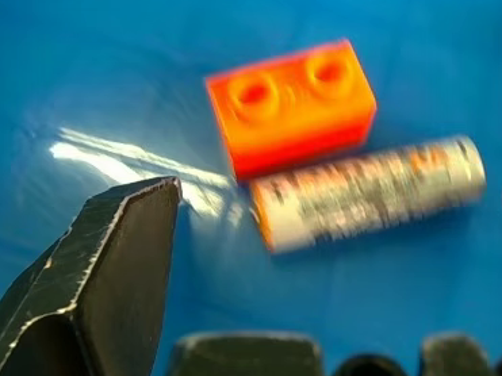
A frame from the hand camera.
Question: Find the true width of the small orange brick at pixel <291, 110>.
A: 11.7 in
B: 1.2 in
C: 2.5 in
D: 5.4 in
Answer: B

Question: What is the maximum extent of the battery?
A: 11.1 in
B: 1.9 in
C: 6.1 in
D: 3.4 in
Answer: B

Question: What's the battery's width?
A: 3.9 in
B: 1.1 in
C: 0.6 in
D: 2.1 in
Answer: C

Question: What depth would a depth sensor at the camera report for the small orange brick at pixel <291, 110>?
A: 4.1 in
B: 7.5 in
Answer: A

